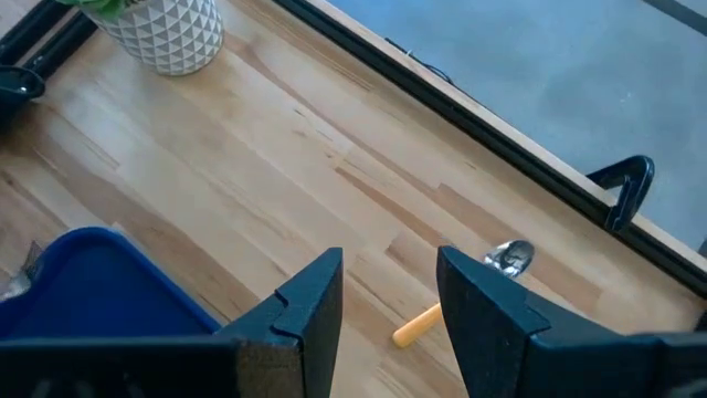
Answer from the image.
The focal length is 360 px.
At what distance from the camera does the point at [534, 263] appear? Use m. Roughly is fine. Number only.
0.43
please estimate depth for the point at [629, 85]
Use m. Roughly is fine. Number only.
1.36
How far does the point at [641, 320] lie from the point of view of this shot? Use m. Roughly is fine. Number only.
0.41
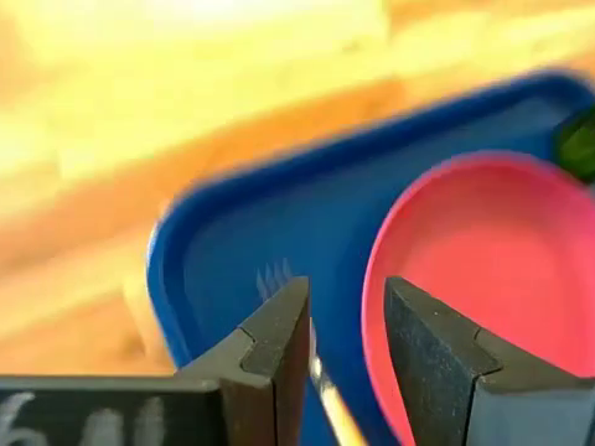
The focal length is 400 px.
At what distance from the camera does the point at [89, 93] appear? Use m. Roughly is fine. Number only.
0.29
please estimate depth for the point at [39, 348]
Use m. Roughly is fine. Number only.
0.25
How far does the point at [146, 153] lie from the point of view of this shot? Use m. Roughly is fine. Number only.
0.29
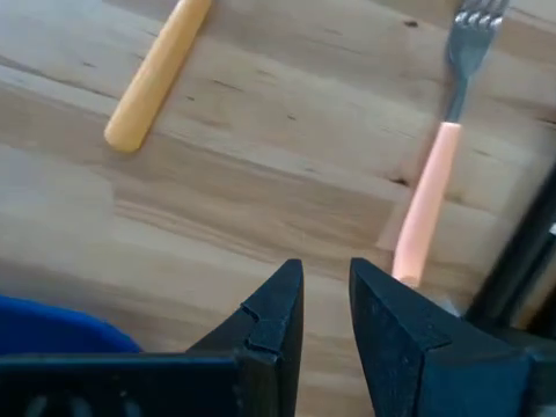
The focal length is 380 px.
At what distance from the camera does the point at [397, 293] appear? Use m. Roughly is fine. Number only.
0.08
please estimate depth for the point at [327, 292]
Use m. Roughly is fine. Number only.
0.27
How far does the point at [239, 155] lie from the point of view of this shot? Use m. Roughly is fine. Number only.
0.23
